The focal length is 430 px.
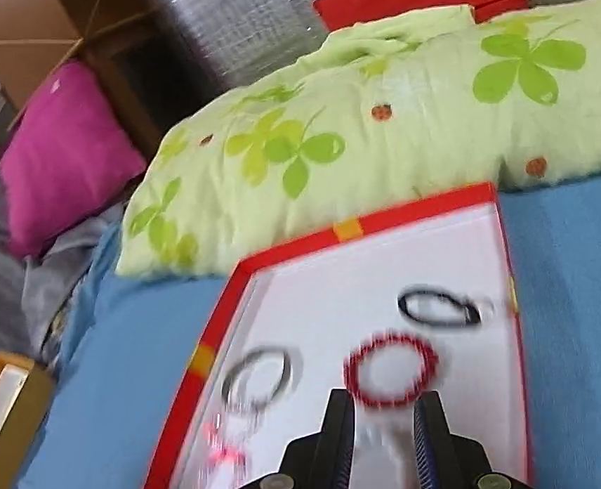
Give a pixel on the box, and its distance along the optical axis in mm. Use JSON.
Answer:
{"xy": [189, 376], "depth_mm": 356}

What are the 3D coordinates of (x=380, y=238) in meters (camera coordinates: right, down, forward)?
(0.072, -0.006, 0.388)

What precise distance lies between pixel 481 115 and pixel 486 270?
12.8 centimetres

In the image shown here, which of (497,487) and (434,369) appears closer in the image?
(497,487)

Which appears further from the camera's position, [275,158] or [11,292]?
[11,292]

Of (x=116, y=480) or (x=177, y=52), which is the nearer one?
(x=116, y=480)

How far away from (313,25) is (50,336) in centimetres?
85.5

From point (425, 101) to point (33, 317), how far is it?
778 millimetres

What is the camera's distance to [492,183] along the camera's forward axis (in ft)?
1.08

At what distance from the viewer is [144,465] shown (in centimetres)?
34.0

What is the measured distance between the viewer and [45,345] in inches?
27.28

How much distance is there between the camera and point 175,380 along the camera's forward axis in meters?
0.41

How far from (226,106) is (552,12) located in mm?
451

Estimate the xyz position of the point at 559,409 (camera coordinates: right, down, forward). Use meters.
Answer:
(0.138, 0.089, 0.191)

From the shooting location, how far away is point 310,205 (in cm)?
41.6

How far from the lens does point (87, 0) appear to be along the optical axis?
2.860ft

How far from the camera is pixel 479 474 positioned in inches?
2.87

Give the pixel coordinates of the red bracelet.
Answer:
[390,367]

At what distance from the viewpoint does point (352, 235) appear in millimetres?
401
